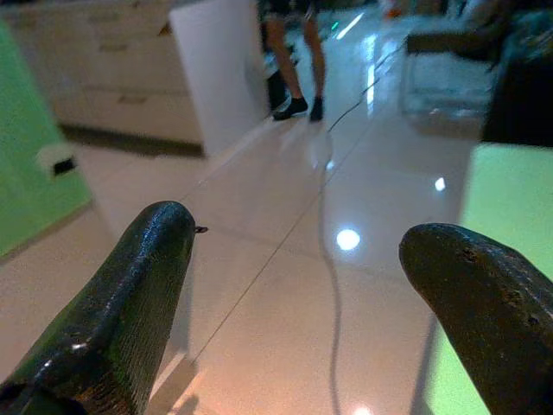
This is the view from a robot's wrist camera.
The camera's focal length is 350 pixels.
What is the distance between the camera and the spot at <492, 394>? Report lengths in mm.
71 millimetres.
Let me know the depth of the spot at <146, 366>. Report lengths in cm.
6.9 centimetres.
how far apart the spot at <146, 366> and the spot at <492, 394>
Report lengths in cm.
7.0 centimetres.
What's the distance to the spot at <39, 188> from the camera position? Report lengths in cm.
48.6 centimetres.
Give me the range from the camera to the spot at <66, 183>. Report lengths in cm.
51.7 centimetres.
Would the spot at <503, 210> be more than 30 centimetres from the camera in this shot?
Yes.
